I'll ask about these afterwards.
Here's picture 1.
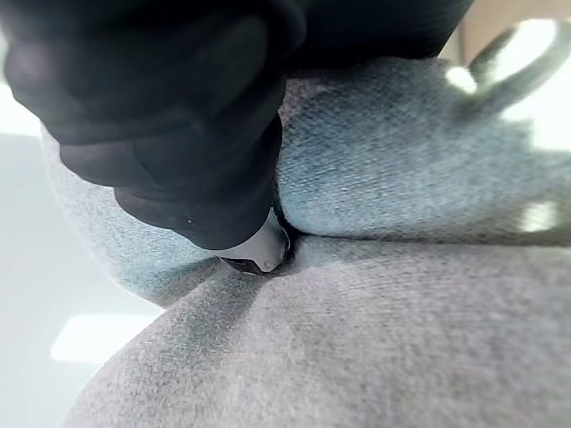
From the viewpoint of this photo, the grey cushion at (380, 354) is 7.1 cm away.
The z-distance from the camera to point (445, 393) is 6.0 cm.
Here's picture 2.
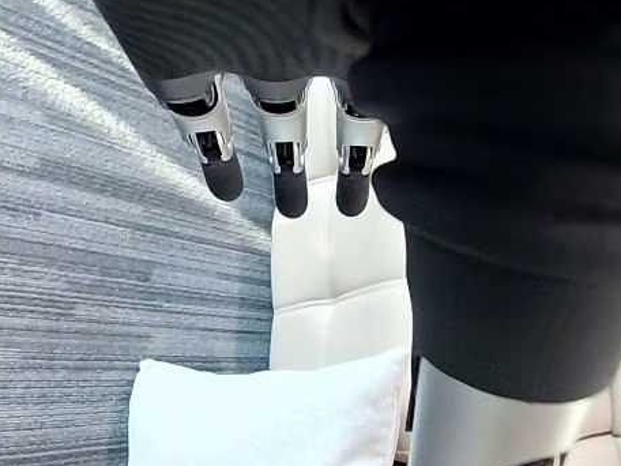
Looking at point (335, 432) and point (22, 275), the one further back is point (22, 275).
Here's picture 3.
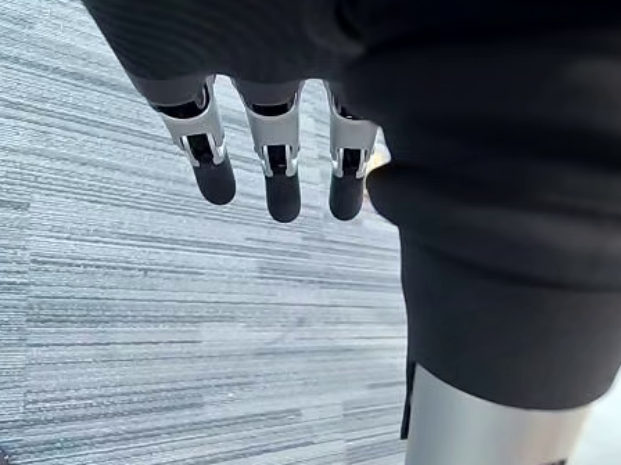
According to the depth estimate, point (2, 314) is 52.6 cm from the camera.
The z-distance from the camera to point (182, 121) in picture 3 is 13.6 cm.
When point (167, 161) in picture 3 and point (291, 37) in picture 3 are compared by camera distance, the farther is point (167, 161) in picture 3.
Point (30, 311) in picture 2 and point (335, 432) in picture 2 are 38.5 cm apart.
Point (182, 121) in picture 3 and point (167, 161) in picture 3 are 55.4 cm apart.
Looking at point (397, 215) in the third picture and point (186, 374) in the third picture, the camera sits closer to point (397, 215) in the third picture.
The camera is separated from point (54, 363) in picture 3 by 52.6 cm.
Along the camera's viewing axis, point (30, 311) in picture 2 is 52.4 cm out.
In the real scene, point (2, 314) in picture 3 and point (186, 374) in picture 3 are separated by 21.6 cm, point to point.
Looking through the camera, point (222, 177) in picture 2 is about 16.9 cm away.
